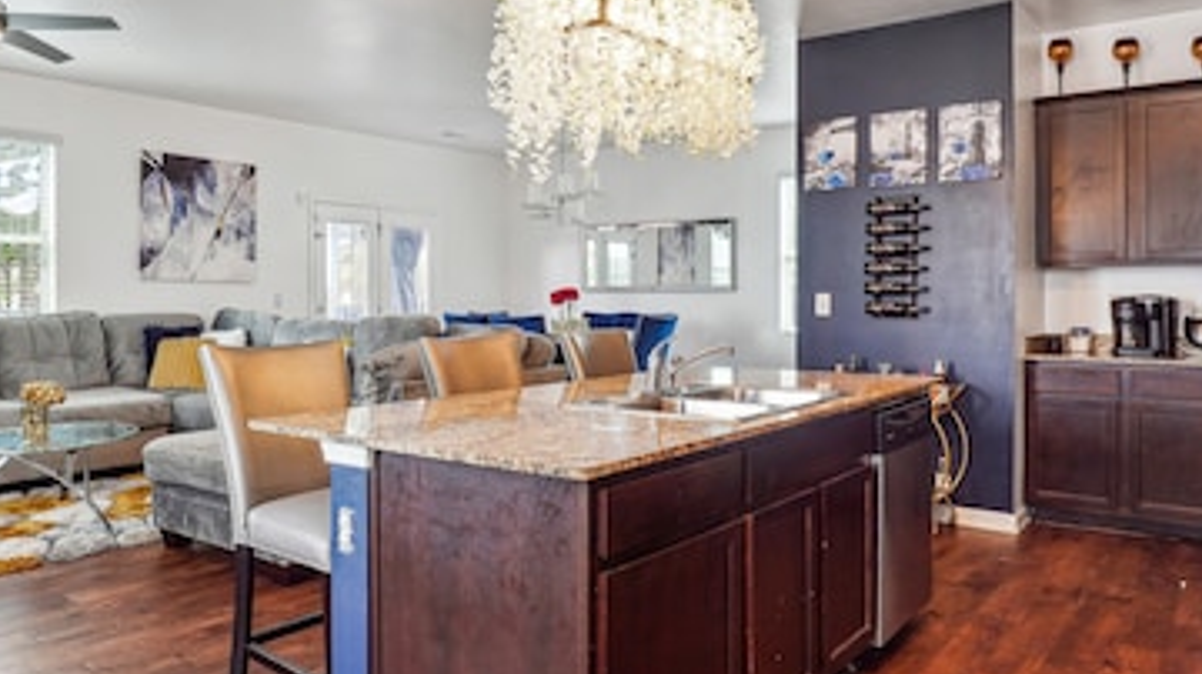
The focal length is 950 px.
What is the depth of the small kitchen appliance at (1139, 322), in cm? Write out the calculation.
Edges: (1112, 326), (1177, 326)
True size ≈ 31.8 cm
Apparent size = 1177 − 1112 = 65 px
Distance = focal length × true size / apparent size = 950 × 31.8 / 65 = 464.8 cm
